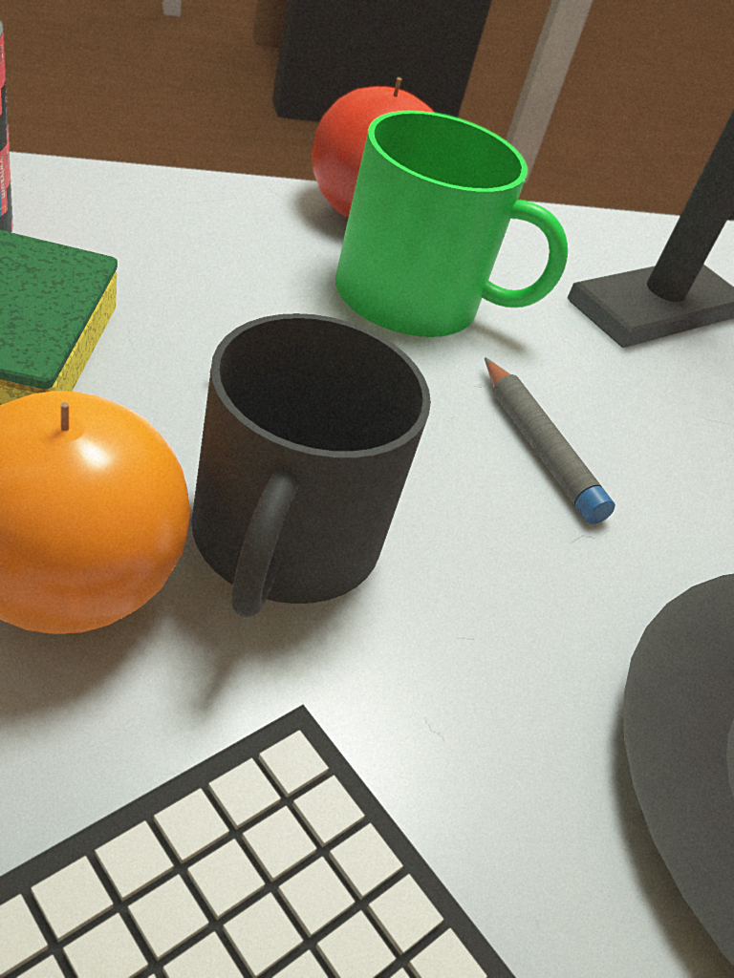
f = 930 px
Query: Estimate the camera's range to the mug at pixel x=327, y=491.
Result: 32.1 cm.
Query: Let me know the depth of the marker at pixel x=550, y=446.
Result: 44.9 cm.
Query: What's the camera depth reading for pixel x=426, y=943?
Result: 27.1 cm.
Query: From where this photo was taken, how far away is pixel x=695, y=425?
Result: 51.1 cm.
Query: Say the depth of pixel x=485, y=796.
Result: 32.4 cm.
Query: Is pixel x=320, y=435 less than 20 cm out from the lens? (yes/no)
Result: No.
